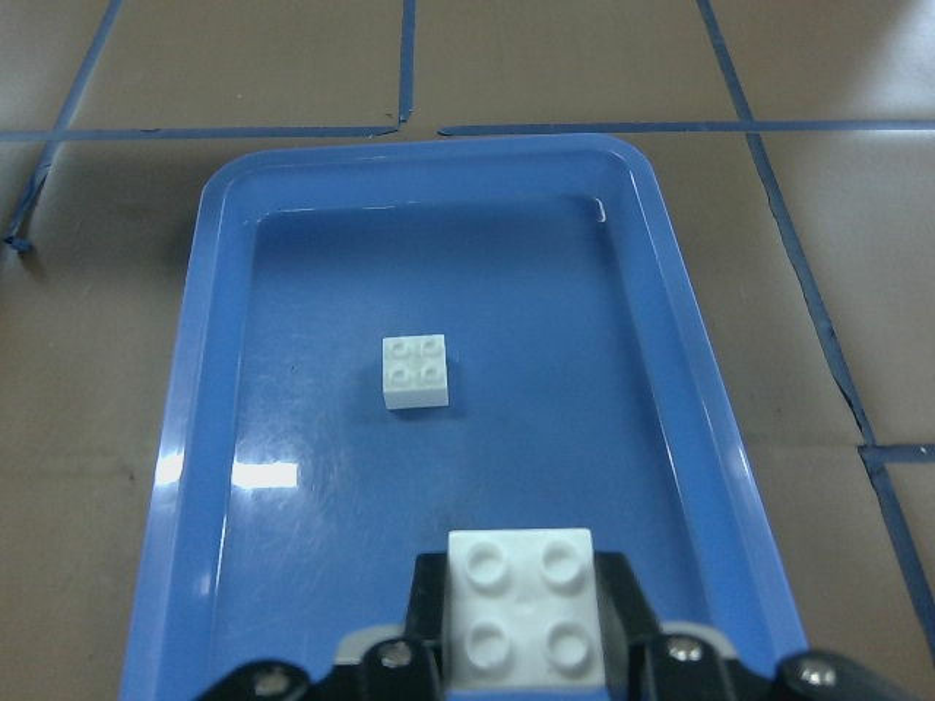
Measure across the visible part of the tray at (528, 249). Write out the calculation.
Physical size ≈ 26.4 cm
Edge pixels: (164, 426), (727, 401)
Size in the image = √((727 − 164)² + (426 − 401)²) = 564 px
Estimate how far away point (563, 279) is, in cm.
40.0
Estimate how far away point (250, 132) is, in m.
0.470
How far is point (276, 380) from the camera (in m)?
0.362
